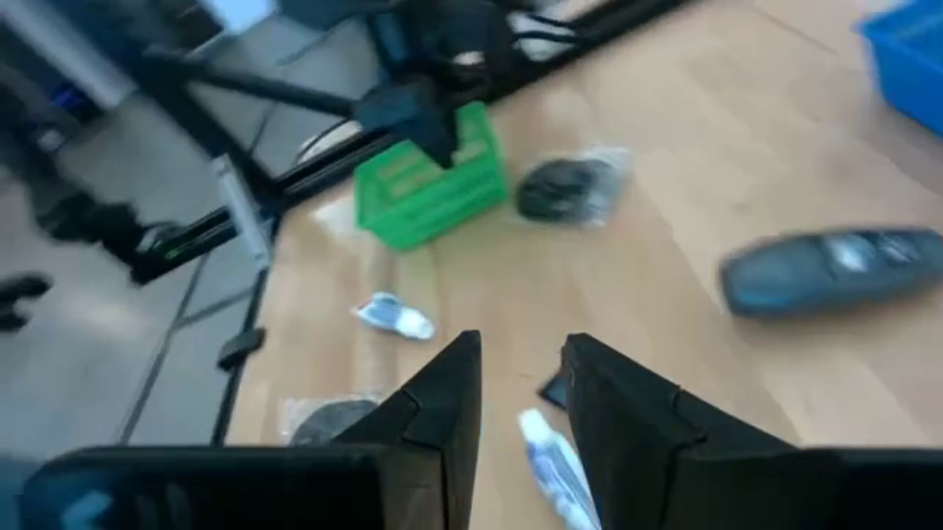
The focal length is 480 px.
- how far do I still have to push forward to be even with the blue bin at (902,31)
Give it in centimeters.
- Close to 25.9 cm.
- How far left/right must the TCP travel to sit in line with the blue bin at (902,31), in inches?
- 10.9 in to the right, more or less.
